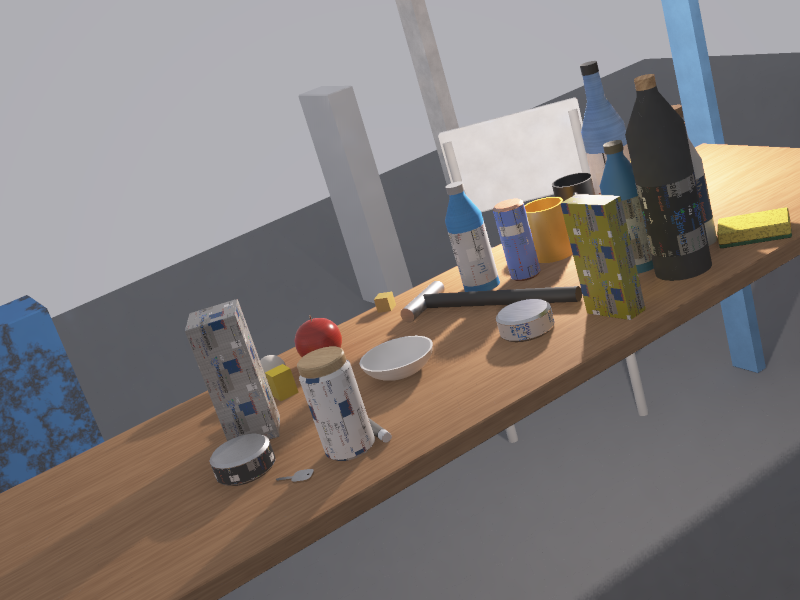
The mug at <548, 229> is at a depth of 187 cm.
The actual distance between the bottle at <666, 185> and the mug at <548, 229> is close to 30 cm.
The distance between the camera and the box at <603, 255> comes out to 156 cm.
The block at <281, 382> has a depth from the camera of 166 cm.
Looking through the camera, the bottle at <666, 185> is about 161 cm away.
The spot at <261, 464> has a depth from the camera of 145 cm.
